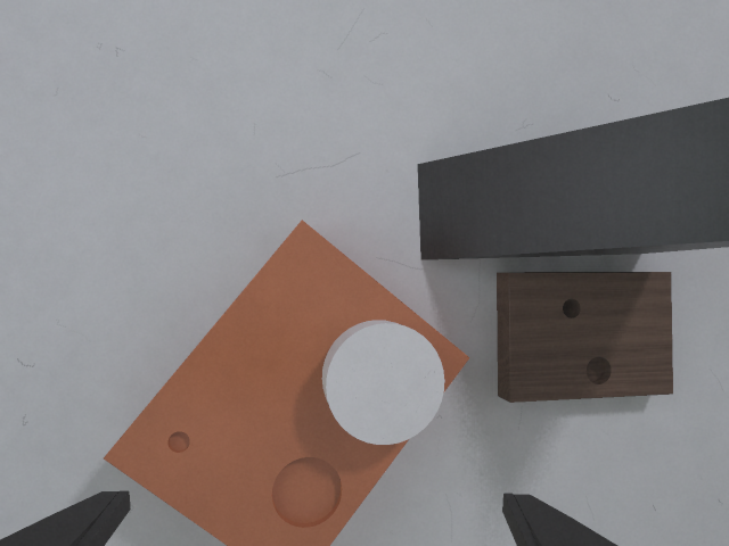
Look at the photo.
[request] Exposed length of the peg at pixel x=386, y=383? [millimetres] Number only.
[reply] 19
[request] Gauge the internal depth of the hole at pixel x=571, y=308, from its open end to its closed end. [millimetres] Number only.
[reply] 14
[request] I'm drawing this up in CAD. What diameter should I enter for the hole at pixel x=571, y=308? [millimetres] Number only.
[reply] 11
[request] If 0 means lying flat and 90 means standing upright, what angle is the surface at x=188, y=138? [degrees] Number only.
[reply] 0
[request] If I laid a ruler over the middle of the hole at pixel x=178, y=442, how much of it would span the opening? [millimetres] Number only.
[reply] 9
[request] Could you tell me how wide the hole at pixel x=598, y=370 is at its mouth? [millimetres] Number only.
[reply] 15
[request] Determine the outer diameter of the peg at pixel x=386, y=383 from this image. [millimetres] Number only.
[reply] 52
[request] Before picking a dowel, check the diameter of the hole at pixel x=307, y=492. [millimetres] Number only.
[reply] 32
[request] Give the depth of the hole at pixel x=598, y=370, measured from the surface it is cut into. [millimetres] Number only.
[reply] 7
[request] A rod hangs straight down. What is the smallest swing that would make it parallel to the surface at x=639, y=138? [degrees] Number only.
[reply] 40
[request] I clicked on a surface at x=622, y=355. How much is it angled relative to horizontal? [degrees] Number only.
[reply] 0
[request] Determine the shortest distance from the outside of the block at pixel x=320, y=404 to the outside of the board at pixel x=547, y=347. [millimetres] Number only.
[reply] 31
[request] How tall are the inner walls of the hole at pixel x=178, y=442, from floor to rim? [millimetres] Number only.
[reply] 3
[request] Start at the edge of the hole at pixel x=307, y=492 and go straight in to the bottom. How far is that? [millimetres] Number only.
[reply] 4
